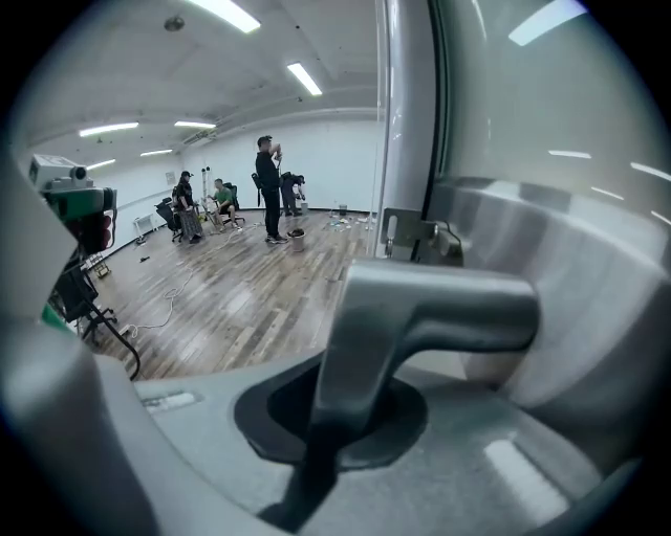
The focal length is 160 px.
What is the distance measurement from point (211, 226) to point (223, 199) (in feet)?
2.760

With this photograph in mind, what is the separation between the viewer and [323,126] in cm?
313.8

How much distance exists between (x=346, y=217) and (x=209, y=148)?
5140 mm

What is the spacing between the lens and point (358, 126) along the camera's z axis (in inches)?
118.91

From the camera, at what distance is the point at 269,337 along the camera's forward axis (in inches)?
42.18

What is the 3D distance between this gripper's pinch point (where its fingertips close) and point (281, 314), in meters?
1.299

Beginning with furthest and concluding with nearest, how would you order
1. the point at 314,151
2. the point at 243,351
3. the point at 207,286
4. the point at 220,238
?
1. the point at 314,151
2. the point at 220,238
3. the point at 207,286
4. the point at 243,351

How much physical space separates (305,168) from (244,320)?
3995 millimetres

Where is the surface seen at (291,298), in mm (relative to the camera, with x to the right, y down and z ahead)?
(-429, 297, 1437)

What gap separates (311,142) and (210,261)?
3.589 m

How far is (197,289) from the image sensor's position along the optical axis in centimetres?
145.0

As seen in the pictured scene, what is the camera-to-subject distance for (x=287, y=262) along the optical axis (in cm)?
199.1

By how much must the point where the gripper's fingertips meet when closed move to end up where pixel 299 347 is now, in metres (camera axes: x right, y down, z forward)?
(-0.261, 0.503, 0.914)

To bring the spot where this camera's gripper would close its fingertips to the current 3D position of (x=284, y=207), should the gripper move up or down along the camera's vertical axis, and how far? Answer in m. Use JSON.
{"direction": "up", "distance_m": 1.569}

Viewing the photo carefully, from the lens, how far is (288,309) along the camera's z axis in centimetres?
132.3

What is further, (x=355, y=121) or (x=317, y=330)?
(x=355, y=121)

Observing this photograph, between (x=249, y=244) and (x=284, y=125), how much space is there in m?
3.414

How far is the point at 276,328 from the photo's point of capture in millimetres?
1147

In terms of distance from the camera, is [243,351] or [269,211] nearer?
[243,351]

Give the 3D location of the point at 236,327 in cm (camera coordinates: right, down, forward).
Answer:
(-82.0, 48.5, 111.3)

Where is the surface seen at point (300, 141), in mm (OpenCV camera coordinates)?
(-965, -3233, 3407)

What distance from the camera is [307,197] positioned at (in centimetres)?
413.4

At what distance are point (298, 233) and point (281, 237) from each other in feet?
1.510

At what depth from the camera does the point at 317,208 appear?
4270mm

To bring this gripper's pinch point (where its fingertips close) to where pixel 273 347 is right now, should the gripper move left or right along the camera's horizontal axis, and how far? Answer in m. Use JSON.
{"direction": "left", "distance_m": 0.450}

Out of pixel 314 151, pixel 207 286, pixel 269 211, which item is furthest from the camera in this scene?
pixel 314 151

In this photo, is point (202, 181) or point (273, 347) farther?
point (202, 181)
